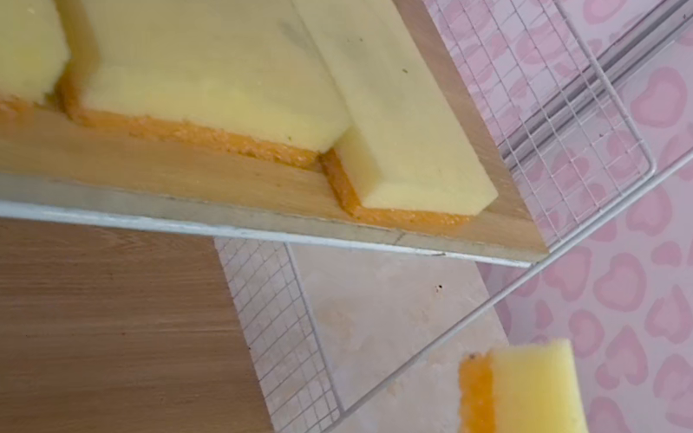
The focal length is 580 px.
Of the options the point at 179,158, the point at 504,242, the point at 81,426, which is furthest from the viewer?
the point at 81,426

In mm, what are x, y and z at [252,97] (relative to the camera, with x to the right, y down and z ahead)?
(-22, -28, 171)

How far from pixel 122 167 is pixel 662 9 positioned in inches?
27.42

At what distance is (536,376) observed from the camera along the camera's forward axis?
0.085 metres

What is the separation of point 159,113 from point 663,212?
2.139 feet

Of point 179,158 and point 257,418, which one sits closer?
point 179,158

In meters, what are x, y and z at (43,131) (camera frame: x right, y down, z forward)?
(-0.061, -0.015, 0.153)

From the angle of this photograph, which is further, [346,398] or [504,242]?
[346,398]

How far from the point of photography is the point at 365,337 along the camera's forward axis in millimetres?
564

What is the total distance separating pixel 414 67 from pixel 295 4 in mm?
56

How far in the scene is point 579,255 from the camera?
0.728 metres

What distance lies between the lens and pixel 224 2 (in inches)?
7.30

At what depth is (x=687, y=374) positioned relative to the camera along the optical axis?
1.972 feet

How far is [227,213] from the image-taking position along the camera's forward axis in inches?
6.90

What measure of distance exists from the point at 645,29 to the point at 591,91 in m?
0.094

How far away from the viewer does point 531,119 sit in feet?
2.535

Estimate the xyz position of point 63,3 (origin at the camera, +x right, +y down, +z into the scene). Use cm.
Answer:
(-5.6, -4.1, 15.3)

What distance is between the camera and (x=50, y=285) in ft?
1.333

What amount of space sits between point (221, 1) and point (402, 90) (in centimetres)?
7.0

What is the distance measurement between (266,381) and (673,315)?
0.474 m

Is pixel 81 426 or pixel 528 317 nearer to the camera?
pixel 81 426

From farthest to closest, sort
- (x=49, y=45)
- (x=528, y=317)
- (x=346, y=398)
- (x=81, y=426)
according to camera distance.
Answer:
(x=528, y=317) > (x=346, y=398) > (x=81, y=426) > (x=49, y=45)

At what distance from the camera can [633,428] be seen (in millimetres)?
639
